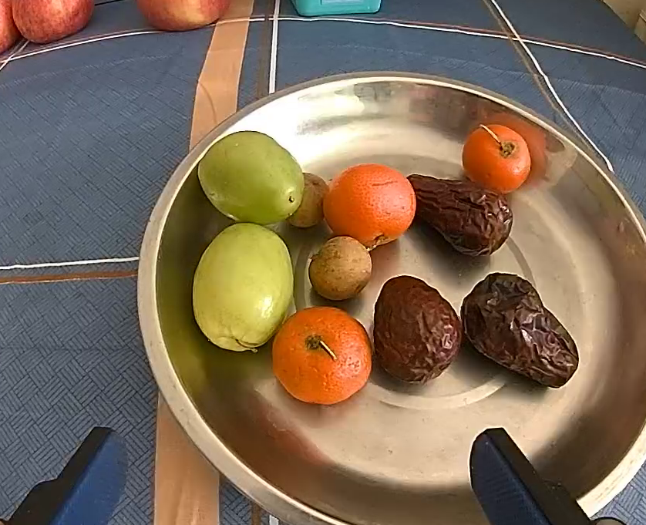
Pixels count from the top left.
Operator: dist the spot at pixel (x=614, y=465) to the mandarin @ (x=321, y=355), in cm? Answer in JSON.
Robot: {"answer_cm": 11.5}
Operator: Estimate the real-world distance between the spot at pixel (x=99, y=435) and the green jujube @ (x=242, y=286). Measure in cm. Answer in JSON.
Robot: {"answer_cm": 8.4}
Operator: What's the range from the camera to the bench @ (x=5, y=254), in cm? Answer in JSON.
Robot: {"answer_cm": 21.1}
Operator: Does the camera see the mandarin @ (x=321, y=355) from a shorter distance than the steel plate @ (x=637, y=269)? Answer in JSON.
Robot: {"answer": true}
Operator: what is distance of the green jujube @ (x=242, y=286) to the camera
Measure in cm. Answer in JSON.
Robot: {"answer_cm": 16.7}
Operator: What's the distance from my viewpoint to the small brown longan @ (x=341, y=269), in cm? Answer in JSON.
Robot: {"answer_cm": 18.6}
Operator: camera to the spot at pixel (x=509, y=374) distance pls
Measure in cm. Answer in JSON.
Robot: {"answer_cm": 18.4}
Operator: I'm checking: the spot at pixel (x=505, y=105) further than 40cm from the camera? Answer in JSON.
Robot: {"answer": false}
